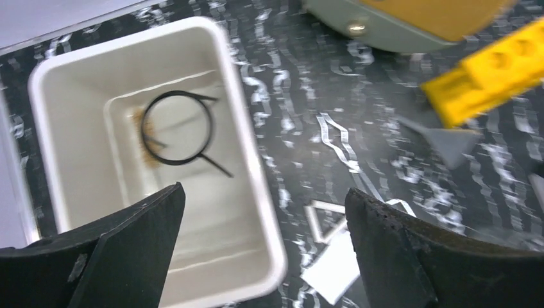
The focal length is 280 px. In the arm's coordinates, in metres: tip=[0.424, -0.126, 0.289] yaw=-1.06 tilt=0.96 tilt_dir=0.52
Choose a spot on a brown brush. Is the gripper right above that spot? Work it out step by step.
Brown brush: at (152, 163)
Spot straight below the gripper: (267, 185)
Gap right in the image ≈ -0.179 m
Gap up in the image ≈ 0.032 m
Image right, in the arm's axes = (cos(yaw), sin(yaw)) = (cos(-1.06), sin(-1.06)) = (0.489, -0.872)
Image up, in the arm's axes = (-sin(yaw), cos(yaw)) = (0.872, 0.489)
Move = gap right × image right + gap up × image up = -0.179 × (0.489, -0.872) + 0.032 × (0.872, 0.489) = (-0.060, 0.172) m
Goal = tip + move = (0.424, -0.126) + (-0.060, 0.172) = (0.364, 0.046) m
Distance to move = √((-0.060)² + 0.172²) = 0.182 m
Lined up (within 0.02 m)? 0.182 ≥ 0.02, so no
